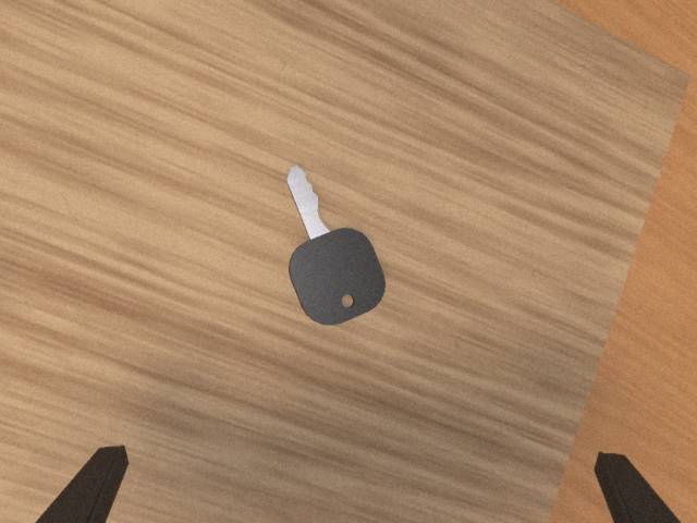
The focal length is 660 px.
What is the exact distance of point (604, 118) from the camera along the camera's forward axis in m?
0.221

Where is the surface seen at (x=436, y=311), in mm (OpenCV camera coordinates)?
(27, 15, 205)

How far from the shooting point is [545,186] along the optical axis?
21.5 cm

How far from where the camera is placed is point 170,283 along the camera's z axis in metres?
0.187

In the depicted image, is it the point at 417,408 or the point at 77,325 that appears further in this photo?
the point at 417,408

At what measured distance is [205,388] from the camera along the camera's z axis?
0.188m

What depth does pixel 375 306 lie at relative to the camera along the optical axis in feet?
0.647

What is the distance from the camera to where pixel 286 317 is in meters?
0.194

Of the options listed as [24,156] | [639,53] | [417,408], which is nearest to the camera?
[24,156]

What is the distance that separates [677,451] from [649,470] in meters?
0.012

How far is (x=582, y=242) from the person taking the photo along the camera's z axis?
217 mm

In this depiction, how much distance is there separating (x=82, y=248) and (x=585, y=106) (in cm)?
16.4

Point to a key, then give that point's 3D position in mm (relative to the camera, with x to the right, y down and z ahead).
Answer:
(331, 263), at (-5, 0, 195)

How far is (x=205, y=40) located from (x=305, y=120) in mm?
37

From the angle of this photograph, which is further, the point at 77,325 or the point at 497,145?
the point at 497,145

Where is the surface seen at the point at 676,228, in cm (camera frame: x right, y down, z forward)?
(11.3, -1.1, 22.8)

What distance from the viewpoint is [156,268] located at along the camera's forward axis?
0.611 feet

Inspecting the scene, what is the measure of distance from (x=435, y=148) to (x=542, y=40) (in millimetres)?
53
